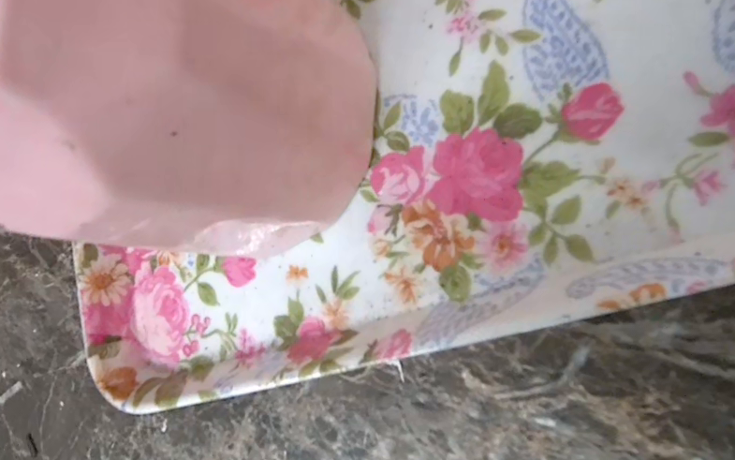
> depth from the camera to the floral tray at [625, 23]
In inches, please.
6 inches
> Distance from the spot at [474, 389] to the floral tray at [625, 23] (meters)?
0.09 meters
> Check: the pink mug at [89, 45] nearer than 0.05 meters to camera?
no
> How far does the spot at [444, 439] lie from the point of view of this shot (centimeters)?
17 centimeters
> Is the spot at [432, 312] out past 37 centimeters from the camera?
no
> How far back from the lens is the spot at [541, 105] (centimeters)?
16 centimeters
